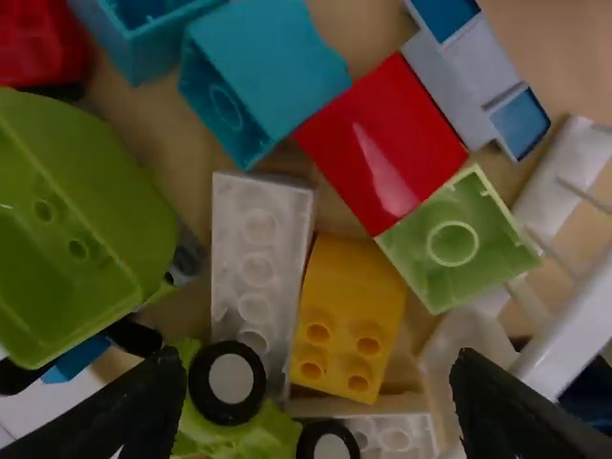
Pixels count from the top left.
**Measured side to side, is the yellow block seen at (x=350, y=316) larger than 2 cm?**
Yes.

**Depth estimate for the teal block seen at (x=262, y=76), please. (Unit: centimetres) A rough figure will do. Leave out the unit.**
9

**depth of the red block seen at (x=382, y=142)
(Unit: centimetres) A rough figure will do. Leave out the unit.**
9

**What's nearer the camera in this picture, the smaller light-green block seen at (x=459, y=238) or the dark-rimmed wheel?**
smaller light-green block

